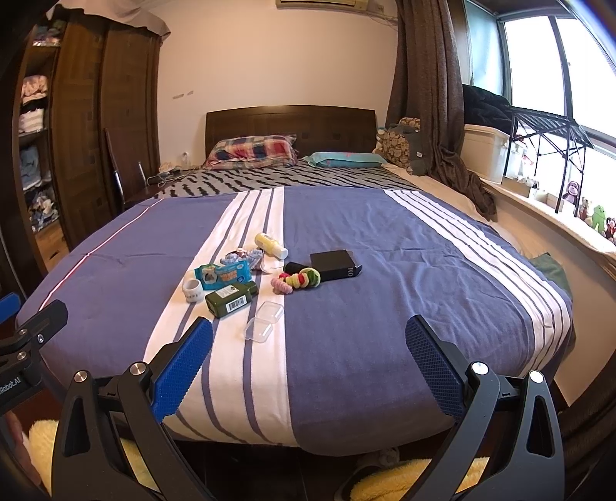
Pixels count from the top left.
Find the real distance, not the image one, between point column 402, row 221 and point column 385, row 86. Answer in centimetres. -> It comes to 176 centimetres.
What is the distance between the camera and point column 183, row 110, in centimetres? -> Roughly 167 centimetres.
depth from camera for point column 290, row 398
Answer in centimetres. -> About 24 centimetres.
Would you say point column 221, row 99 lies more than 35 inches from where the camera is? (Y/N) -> Y
